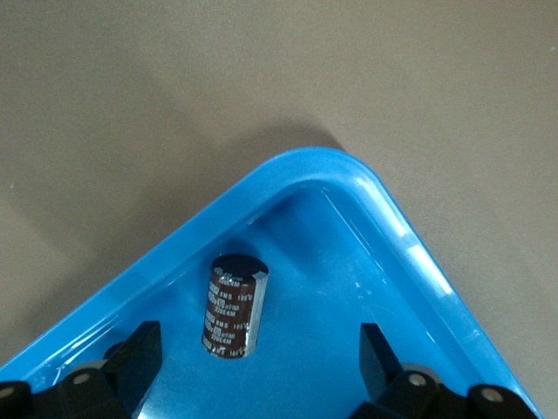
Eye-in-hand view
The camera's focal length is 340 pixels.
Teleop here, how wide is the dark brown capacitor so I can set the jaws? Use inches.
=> 1.1 inches
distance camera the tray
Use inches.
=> 5.5 inches
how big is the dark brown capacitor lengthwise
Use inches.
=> 2.1 inches
